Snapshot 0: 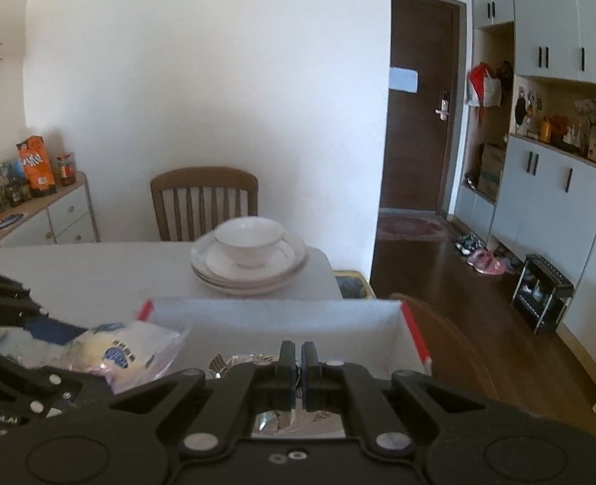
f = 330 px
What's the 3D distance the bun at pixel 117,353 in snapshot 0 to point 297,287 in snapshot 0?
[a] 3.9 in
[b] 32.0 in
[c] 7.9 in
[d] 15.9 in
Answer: [d]
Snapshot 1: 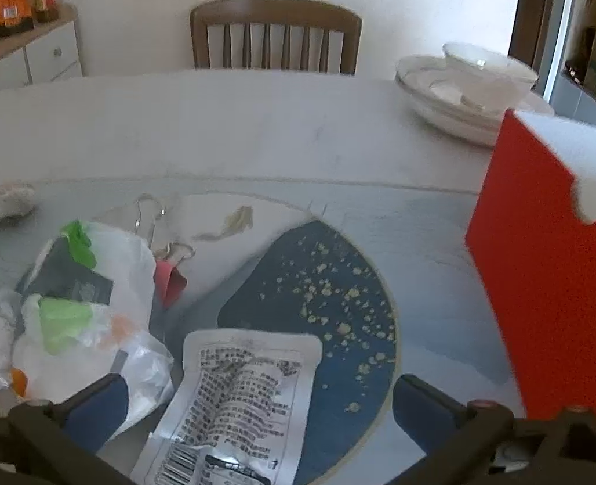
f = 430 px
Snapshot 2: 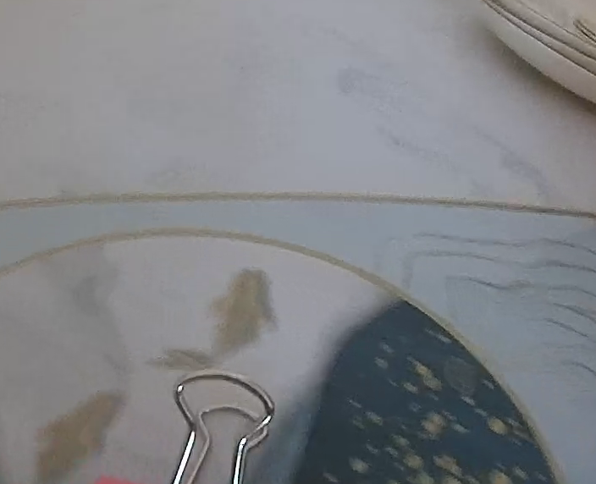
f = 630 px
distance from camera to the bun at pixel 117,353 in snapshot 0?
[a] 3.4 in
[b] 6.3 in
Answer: [b]
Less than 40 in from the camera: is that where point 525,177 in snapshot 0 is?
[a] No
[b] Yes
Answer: [a]
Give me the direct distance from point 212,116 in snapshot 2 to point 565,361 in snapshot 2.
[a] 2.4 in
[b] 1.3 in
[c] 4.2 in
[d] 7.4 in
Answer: [d]
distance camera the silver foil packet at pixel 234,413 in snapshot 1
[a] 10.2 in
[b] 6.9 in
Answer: [b]
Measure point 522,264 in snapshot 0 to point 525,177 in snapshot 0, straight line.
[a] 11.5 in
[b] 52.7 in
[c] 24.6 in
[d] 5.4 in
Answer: [c]
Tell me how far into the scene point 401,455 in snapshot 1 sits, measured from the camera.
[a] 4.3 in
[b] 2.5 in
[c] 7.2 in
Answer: [c]
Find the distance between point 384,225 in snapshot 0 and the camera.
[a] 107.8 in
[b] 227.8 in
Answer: [a]
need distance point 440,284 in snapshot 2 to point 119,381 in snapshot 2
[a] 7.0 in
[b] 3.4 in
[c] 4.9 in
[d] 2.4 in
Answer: [c]
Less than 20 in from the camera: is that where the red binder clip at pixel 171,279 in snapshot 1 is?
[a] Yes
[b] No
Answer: [a]
